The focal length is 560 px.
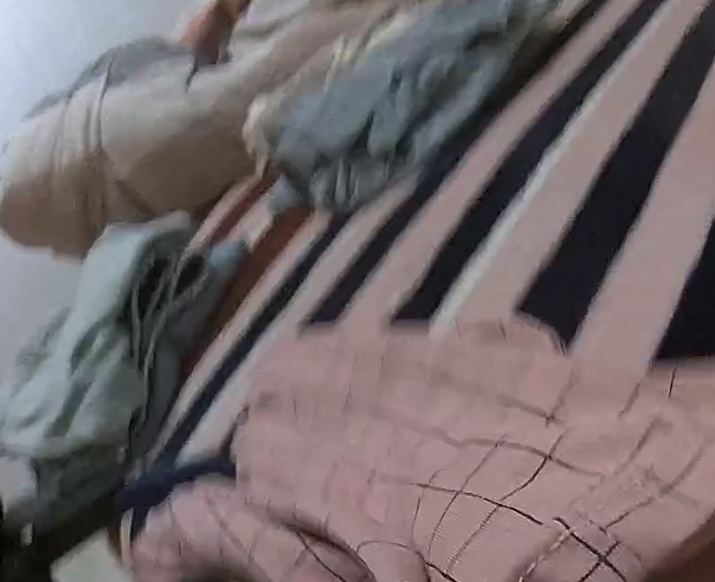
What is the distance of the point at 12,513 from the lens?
0.699 feet

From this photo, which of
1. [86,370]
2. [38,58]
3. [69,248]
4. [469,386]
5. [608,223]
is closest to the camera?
[469,386]

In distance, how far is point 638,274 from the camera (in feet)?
0.604

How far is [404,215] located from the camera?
33.7 centimetres

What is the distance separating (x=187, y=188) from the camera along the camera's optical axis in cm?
69.8

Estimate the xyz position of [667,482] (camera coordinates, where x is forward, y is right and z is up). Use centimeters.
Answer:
(8.8, 5.8, -3.4)

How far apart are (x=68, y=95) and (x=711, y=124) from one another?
83.6cm

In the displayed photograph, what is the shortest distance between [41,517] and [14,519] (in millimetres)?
16

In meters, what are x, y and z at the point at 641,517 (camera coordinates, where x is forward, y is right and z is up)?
(0.082, 0.049, -0.038)

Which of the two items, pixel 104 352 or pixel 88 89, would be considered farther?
pixel 88 89

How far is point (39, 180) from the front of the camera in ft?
2.208

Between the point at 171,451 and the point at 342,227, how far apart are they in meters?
0.187

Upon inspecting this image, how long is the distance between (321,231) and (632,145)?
0.227 m

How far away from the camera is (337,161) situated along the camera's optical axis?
40.1 centimetres

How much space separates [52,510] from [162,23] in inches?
106.40

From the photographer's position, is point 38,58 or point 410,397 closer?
point 410,397

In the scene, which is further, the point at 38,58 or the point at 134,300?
the point at 38,58

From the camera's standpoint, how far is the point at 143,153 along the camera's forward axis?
669 millimetres

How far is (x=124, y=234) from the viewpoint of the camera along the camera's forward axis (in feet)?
1.454

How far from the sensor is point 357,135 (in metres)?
0.396

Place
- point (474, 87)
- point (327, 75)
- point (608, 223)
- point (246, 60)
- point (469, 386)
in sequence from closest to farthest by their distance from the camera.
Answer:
point (469, 386), point (608, 223), point (474, 87), point (327, 75), point (246, 60)

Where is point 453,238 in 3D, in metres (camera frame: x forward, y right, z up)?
(0.282, 0.048, 0.028)

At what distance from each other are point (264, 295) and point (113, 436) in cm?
14.3
